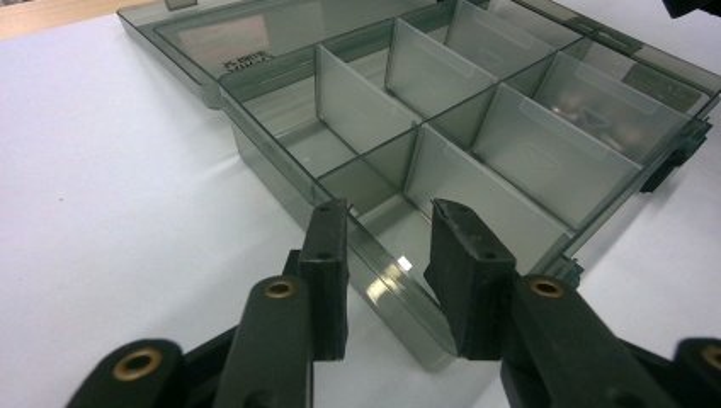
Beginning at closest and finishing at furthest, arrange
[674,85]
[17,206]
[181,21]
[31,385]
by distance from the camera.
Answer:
[31,385], [17,206], [674,85], [181,21]

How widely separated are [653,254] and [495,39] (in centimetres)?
13.0

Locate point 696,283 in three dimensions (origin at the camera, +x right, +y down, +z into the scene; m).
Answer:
(0.141, 0.033, 0.152)

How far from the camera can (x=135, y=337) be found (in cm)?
12.0

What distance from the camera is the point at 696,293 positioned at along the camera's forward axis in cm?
14.9

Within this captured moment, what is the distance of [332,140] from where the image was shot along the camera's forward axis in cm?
18.4

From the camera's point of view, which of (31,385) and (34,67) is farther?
(34,67)

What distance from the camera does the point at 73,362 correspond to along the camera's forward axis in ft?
0.374

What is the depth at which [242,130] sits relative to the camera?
13.7 cm

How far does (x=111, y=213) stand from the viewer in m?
0.149

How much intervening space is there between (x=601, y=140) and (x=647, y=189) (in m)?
0.031

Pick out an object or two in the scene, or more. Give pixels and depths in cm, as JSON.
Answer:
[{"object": "corner wall", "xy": [391, 281], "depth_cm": 9.9}]

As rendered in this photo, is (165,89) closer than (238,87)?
No

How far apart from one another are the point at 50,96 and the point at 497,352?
23.5 cm

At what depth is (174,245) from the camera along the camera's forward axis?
142 millimetres

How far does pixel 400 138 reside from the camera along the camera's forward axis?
130mm

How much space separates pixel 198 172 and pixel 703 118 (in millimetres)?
224

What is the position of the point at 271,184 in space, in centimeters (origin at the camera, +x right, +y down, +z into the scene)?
(-3.7, -0.8, 15.7)
